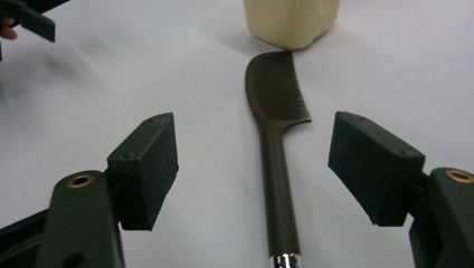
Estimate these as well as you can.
The width of the handle at (x=283, y=242) is 1.7 cm.
From the lens, the handle at (x=283, y=242) is about 14.0 cm away.
